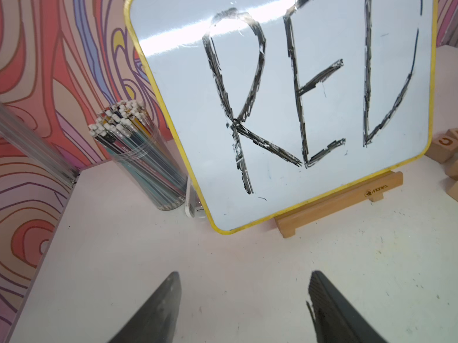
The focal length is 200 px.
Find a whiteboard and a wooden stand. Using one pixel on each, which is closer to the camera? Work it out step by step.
Whiteboard: at (293, 89), depth ≈ 23.4 cm
Wooden stand: at (371, 189), depth ≈ 27.3 cm
Compare the depths: 23.4 < 27.3
Closer: whiteboard
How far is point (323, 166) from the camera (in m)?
0.27
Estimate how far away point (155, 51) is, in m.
0.20
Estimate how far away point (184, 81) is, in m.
0.21
